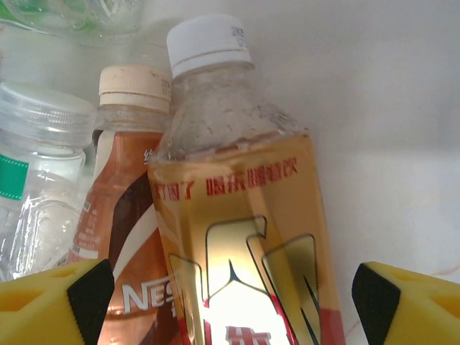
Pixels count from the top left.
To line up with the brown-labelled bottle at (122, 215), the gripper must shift left.
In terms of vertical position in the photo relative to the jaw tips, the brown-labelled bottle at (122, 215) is further up.
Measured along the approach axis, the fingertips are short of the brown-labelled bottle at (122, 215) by 0.027 meters.
